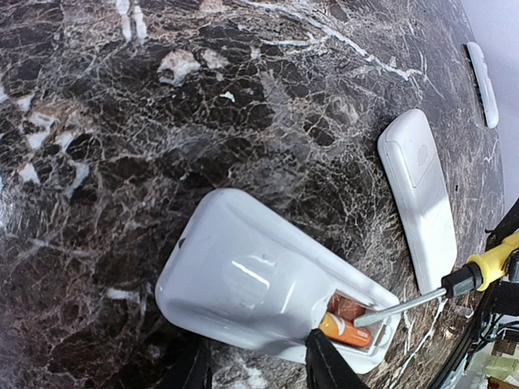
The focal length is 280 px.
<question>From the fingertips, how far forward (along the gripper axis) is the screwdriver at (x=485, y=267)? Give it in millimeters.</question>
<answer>13 mm</answer>
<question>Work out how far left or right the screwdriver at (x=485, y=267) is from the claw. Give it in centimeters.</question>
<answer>10.8 cm to the right</answer>
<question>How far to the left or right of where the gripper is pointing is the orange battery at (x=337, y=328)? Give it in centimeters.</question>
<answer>3.3 cm to the right</answer>
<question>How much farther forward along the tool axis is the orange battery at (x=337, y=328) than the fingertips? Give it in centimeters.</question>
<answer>1.1 cm</answer>
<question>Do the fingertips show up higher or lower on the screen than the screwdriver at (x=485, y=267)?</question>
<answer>lower</answer>
